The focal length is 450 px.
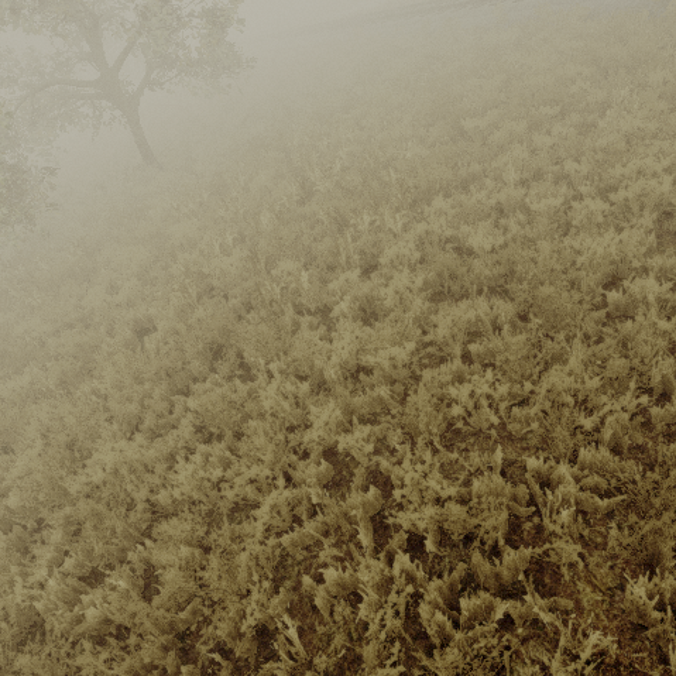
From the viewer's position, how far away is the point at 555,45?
11.1m

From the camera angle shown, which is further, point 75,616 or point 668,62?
point 668,62

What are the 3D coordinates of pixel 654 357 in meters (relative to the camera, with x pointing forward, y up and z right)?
(4.30, -0.16, 2.89)

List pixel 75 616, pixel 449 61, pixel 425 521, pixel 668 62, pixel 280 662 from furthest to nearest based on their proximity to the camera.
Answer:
1. pixel 449 61
2. pixel 668 62
3. pixel 75 616
4. pixel 425 521
5. pixel 280 662

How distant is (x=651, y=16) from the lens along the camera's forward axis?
10338 millimetres

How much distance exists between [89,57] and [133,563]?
15.9 meters

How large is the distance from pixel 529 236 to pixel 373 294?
7.21 ft

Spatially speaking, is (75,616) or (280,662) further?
(75,616)

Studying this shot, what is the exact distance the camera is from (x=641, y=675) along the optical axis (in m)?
2.96

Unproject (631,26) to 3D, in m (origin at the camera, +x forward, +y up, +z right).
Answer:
(10.27, 7.30, 6.83)

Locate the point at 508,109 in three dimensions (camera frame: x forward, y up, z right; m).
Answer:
(9.18, 4.77, 3.53)

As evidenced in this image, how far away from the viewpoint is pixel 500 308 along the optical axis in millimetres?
5121

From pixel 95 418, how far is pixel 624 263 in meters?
6.61

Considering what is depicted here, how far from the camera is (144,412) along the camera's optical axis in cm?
591

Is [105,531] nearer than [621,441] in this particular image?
No

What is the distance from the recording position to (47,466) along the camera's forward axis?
5113mm

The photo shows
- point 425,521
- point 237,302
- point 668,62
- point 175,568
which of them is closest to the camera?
point 425,521

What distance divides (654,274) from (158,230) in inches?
378

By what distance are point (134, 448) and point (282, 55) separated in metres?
31.7

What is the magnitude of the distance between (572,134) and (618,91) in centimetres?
237

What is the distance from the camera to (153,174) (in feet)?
49.2

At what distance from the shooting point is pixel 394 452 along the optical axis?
4.59m

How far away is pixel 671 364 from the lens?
4.03m
